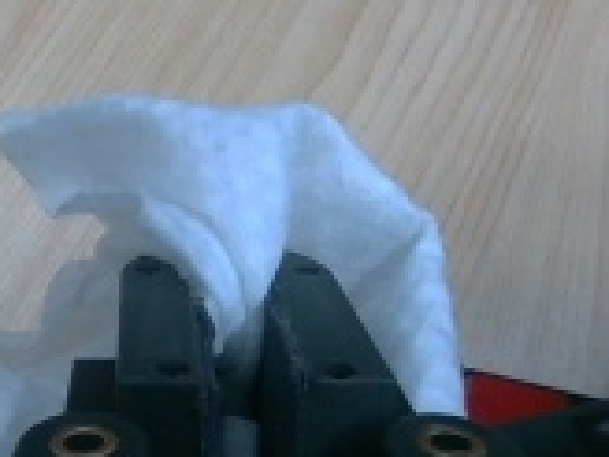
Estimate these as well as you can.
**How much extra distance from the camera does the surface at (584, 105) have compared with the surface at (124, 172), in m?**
Depth-wise, the surface at (584, 105) exceeds the surface at (124, 172) by 0.194 m.

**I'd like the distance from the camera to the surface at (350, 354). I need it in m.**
In camera coordinates, the surface at (350, 354) has a depth of 0.083 m.

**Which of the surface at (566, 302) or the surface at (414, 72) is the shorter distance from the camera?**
Of the surface at (566, 302) and the surface at (414, 72), the lower depth value goes to the surface at (566, 302).

